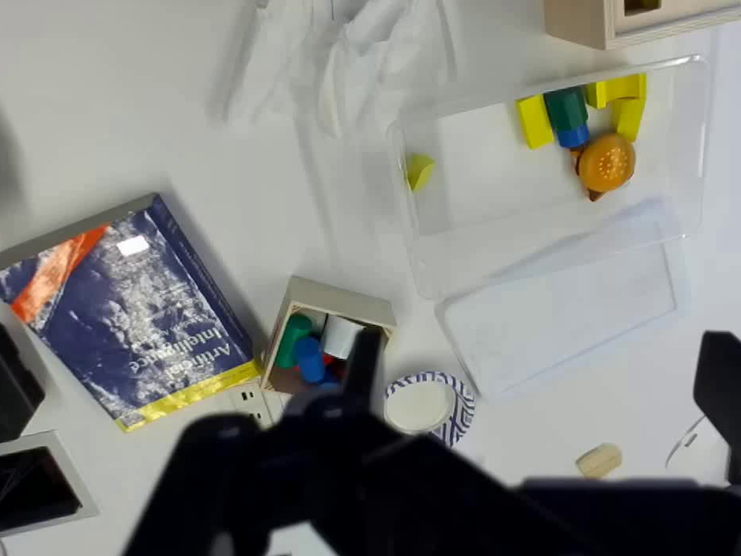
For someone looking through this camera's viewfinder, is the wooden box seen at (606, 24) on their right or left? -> right
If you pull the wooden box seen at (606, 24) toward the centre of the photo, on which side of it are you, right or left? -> left
